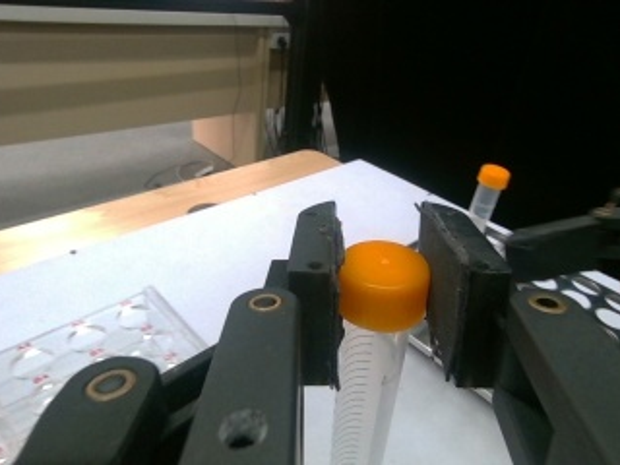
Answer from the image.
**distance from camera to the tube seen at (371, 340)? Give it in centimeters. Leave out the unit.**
8.8

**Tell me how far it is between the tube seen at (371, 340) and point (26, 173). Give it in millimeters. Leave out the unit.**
2211

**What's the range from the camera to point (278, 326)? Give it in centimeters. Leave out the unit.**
6.5

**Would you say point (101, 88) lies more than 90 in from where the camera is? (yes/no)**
No

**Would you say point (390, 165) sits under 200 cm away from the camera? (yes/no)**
Yes

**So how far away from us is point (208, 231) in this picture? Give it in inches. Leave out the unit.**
16.9

